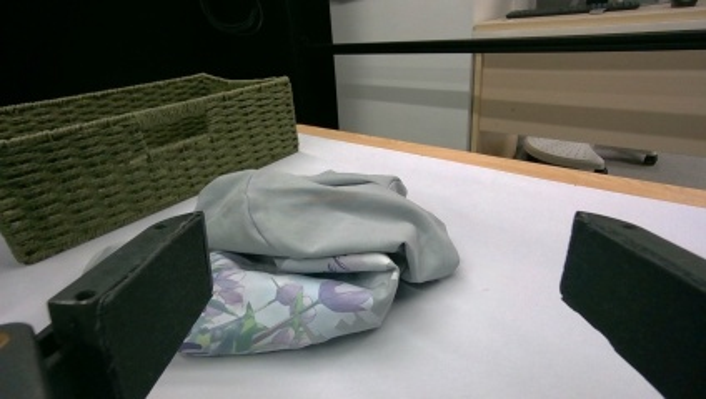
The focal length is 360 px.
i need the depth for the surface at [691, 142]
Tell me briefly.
The estimated depth of the surface at [691, 142] from the camera is 1073 millimeters.

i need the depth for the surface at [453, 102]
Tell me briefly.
The estimated depth of the surface at [453, 102] from the camera is 1491 millimeters.

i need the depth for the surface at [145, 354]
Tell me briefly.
The estimated depth of the surface at [145, 354] from the camera is 66 millimeters.

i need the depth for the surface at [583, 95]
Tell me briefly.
The estimated depth of the surface at [583, 95] from the camera is 1219 millimeters.

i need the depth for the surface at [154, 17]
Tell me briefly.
The estimated depth of the surface at [154, 17] from the camera is 1251 millimeters.

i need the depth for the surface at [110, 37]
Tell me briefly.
The estimated depth of the surface at [110, 37] from the camera is 1155 millimeters.

